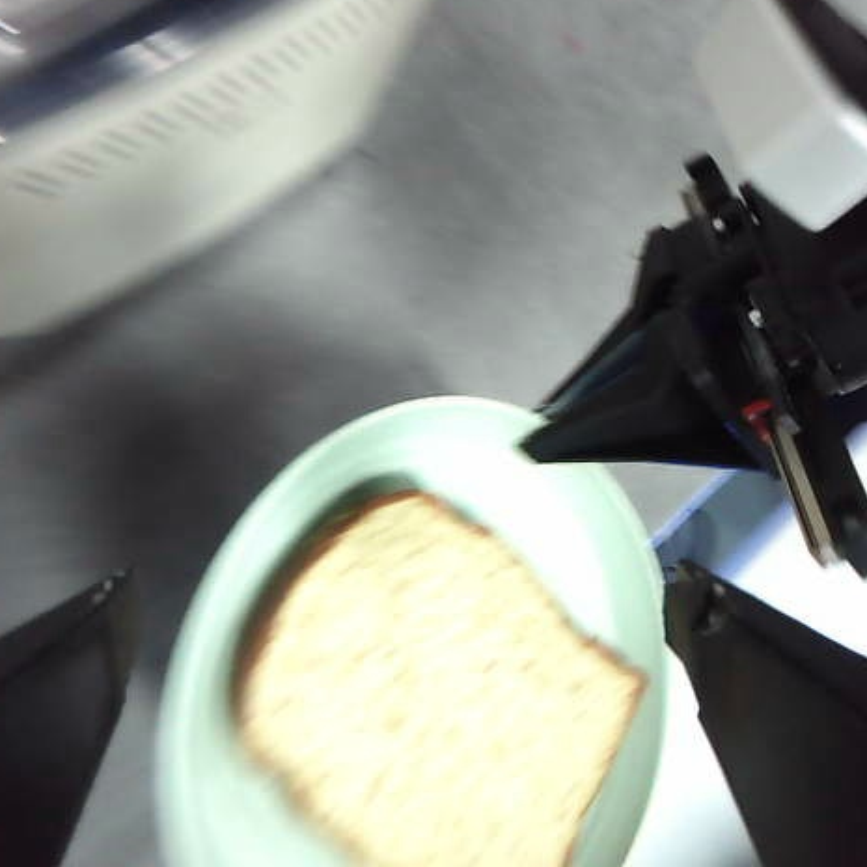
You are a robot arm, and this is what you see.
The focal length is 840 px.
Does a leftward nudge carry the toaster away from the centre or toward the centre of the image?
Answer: Away from the centre
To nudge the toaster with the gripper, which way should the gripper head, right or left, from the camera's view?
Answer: Left
